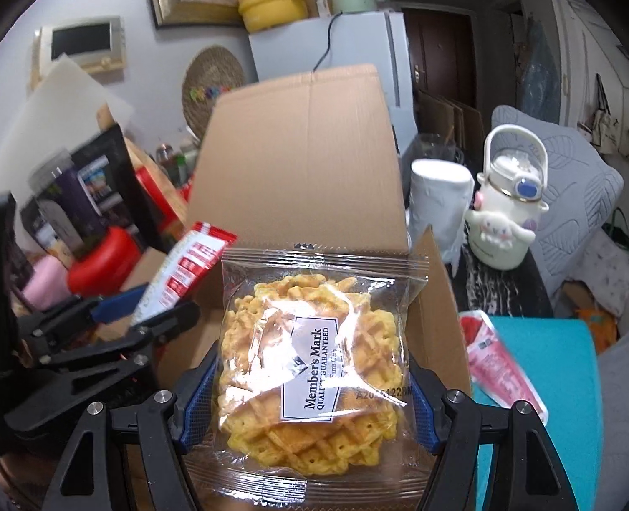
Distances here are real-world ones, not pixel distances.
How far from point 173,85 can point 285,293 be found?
70.2 cm

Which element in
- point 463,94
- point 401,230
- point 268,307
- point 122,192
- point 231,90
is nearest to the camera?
point 268,307

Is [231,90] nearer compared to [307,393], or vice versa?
[307,393]

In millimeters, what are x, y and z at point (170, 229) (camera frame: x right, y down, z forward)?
(-179, -35, 285)

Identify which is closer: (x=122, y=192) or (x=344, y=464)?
(x=344, y=464)

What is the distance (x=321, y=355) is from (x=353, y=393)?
18 mm

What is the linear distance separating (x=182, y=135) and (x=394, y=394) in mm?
723

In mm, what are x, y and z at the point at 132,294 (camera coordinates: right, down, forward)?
(-134, 26, 153)

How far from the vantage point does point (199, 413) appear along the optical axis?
0.070m

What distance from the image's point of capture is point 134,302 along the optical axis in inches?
6.07

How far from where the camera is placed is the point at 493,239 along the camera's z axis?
10.22 inches

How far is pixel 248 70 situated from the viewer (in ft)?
2.413

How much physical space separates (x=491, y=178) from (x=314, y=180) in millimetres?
220

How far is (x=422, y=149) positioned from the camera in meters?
0.433

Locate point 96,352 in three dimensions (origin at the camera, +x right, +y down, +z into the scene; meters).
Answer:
(-0.103, 0.043, 0.082)

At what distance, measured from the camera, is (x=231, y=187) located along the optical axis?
25.7 cm

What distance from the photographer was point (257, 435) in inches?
2.90

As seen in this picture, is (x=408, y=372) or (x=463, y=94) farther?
(x=463, y=94)

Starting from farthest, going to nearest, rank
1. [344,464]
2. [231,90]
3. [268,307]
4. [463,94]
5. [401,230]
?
[463,94] → [231,90] → [401,230] → [268,307] → [344,464]

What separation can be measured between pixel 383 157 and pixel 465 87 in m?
3.603

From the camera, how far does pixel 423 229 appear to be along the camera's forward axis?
299 mm

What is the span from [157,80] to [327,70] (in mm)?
480

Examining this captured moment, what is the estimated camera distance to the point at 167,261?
0.558 feet
